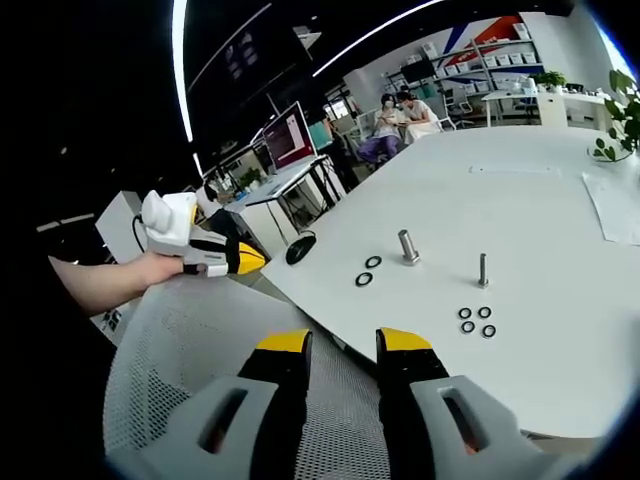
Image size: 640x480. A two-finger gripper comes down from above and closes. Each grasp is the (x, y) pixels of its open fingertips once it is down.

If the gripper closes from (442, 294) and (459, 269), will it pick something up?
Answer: No

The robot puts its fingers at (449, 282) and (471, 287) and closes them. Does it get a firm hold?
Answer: No

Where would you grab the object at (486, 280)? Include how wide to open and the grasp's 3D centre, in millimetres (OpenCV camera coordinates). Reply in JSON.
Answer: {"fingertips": [[476, 284], [489, 259]], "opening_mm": 50, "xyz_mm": [205, 48, 242]}

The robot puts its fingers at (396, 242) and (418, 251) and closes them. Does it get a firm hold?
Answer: Yes

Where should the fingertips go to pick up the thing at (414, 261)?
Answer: [[397, 250], [418, 243]]

